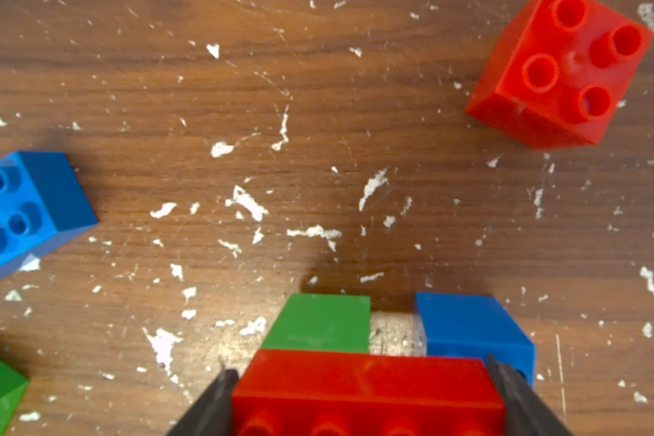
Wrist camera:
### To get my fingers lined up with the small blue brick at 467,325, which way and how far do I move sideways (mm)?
36 mm right

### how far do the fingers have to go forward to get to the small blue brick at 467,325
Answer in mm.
21 mm

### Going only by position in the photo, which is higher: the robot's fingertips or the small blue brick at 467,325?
the small blue brick at 467,325

